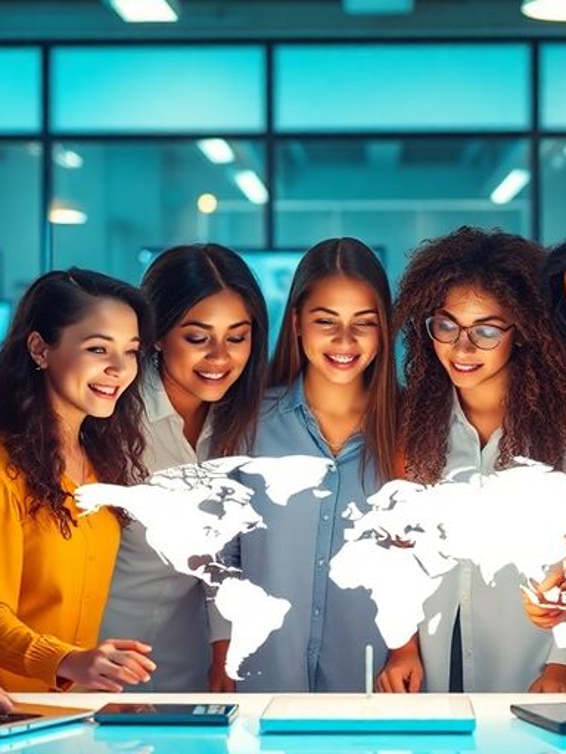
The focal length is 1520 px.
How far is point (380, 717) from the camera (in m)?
2.21
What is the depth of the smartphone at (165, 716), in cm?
218.0
